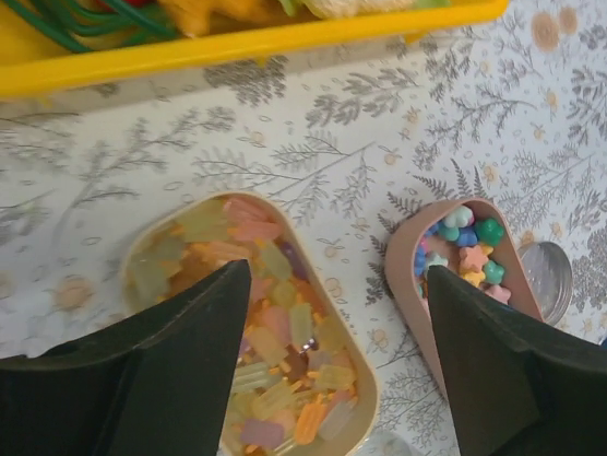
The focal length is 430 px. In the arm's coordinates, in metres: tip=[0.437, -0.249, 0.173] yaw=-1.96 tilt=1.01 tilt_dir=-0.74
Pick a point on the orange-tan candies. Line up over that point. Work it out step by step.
Orange-tan candies: pixel (278, 360)
Spot straight below the gripper: (228, 256)
Error right in the picture: about 0.030 m
Error up in the picture: about -0.068 m
Picture right, in the arm's axes = (cos(yaw), sin(yaw)) = (cos(-1.96), sin(-1.96)) = (-0.379, -0.925)
Picture up, in the arm's axes = (-sin(yaw), cos(yaw)) = (0.925, -0.379)
Move = error right * picture right + error up * picture up = 0.030 * (-0.379, -0.925) + (-0.068) * (0.925, -0.379) = (-0.074, -0.002) m
Goal = tip + move = (0.437, -0.249) + (-0.074, -0.002) = (0.363, -0.251) m
Length of the move = sqrt((-0.074)^2 + (-0.002)^2) = 0.074 m
Lined up already (within 0.02 m)? 0.074 >= 0.02, so no
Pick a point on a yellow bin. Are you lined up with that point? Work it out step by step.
Yellow bin: pixel (273, 43)
Spot straight below the gripper: (228, 256)
Error right in the picture: about 0.006 m
Error up in the picture: about 0.118 m
Picture right, in the arm's axes = (cos(yaw), sin(yaw)) = (cos(-1.96), sin(-1.96)) = (-0.379, -0.925)
Picture up, in the arm's axes = (-sin(yaw), cos(yaw)) = (0.925, -0.379)
Move = error right * picture right + error up * picture up = 0.006 * (-0.379, -0.925) + 0.118 * (0.925, -0.379) = (0.107, -0.050) m
Goal = tip + move = (0.437, -0.249) + (0.107, -0.050) = (0.544, -0.299) m
Length of the move = sqrt(0.107^2 + (-0.050)^2) = 0.118 m
Lined up (within 0.02 m)? 0.118 >= 0.02, so no
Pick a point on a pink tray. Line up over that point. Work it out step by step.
Pink tray: pixel (399, 261)
Spot straight below the gripper: (228, 256)
Error right in the picture: about 0.117 m
Error up in the picture: about -0.004 m
Picture right, in the arm's axes = (cos(yaw), sin(yaw)) = (cos(-1.96), sin(-1.96)) = (-0.379, -0.925)
Picture up, in the arm's axes = (-sin(yaw), cos(yaw)) = (0.925, -0.379)
Move = error right * picture right + error up * picture up = 0.117 * (-0.379, -0.925) + (-0.004) * (0.925, -0.379) = (-0.048, -0.107) m
Goal = tip + move = (0.437, -0.249) + (-0.048, -0.107) = (0.389, -0.356) m
Length of the move = sqrt((-0.048)^2 + (-0.107)^2) = 0.117 m
Lined up already (within 0.02 m)? 0.117 >= 0.02, so no
